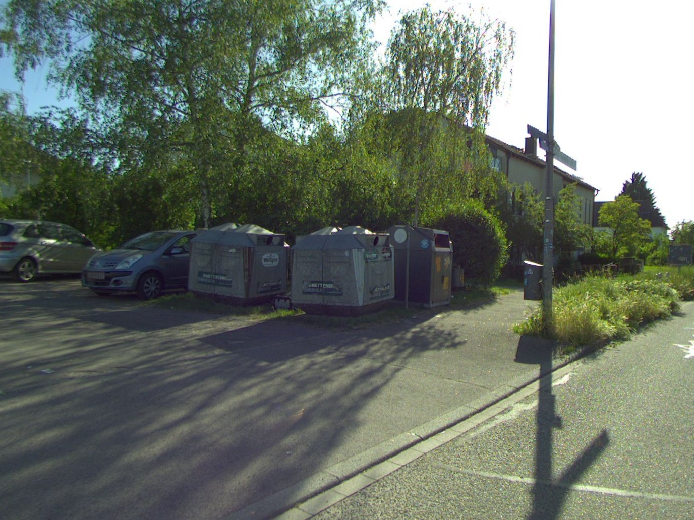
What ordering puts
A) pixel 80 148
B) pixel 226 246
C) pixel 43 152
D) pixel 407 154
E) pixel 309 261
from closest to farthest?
pixel 309 261 → pixel 226 246 → pixel 407 154 → pixel 80 148 → pixel 43 152

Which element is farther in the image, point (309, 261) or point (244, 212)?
point (244, 212)

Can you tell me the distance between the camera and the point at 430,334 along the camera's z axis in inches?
309

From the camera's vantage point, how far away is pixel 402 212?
13519 mm

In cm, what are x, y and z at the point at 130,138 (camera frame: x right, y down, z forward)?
(-573, -310, 1358)

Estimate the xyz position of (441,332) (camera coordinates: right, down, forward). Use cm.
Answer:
(154, 113, 805)

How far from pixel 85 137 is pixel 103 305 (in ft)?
27.9

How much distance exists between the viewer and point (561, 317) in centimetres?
832

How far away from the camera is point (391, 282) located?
31.1 ft

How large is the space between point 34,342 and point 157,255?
442cm

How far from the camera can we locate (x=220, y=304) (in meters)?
9.66

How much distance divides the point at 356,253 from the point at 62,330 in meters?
4.42

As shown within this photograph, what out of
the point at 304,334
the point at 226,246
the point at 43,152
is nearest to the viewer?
the point at 304,334

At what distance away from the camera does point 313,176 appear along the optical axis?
16492 mm

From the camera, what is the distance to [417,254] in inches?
427

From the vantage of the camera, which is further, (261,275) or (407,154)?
(407,154)

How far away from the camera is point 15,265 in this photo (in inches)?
512

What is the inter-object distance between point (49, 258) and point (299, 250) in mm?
8627

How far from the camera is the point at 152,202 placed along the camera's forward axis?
60.3ft

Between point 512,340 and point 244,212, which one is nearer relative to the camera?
point 512,340

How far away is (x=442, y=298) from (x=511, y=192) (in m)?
20.7

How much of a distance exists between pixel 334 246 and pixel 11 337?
15.6ft

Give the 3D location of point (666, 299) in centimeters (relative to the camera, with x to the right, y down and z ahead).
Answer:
(856, 101, 1303)
